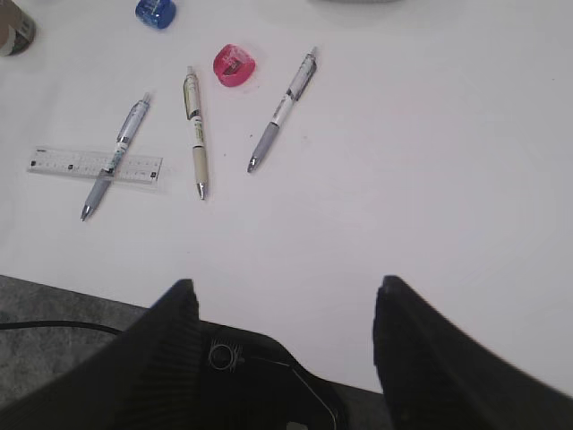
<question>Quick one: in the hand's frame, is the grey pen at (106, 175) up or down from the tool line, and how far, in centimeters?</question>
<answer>9.2 cm down</answer>
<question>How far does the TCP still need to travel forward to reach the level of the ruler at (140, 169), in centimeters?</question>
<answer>31.8 cm</answer>
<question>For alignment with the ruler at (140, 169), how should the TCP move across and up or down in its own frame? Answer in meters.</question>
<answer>0.139 m to the left; 0.083 m down</answer>
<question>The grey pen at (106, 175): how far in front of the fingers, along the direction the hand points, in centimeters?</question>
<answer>32.4 cm</answer>
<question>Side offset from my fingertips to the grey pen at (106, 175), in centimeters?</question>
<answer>17.6 cm to the left</answer>
